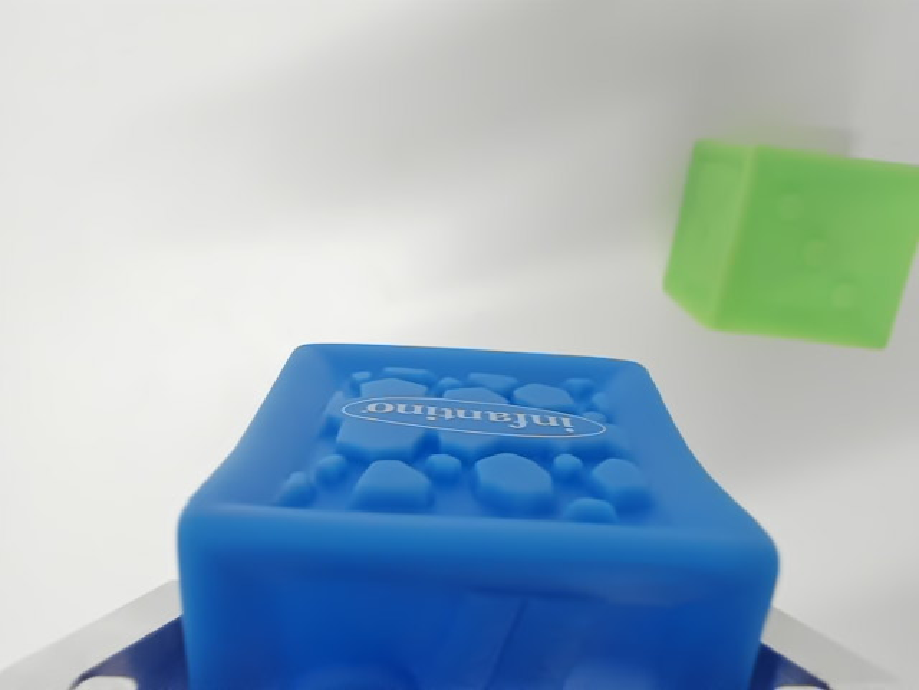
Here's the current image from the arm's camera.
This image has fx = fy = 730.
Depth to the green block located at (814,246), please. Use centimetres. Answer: 21.1 cm.
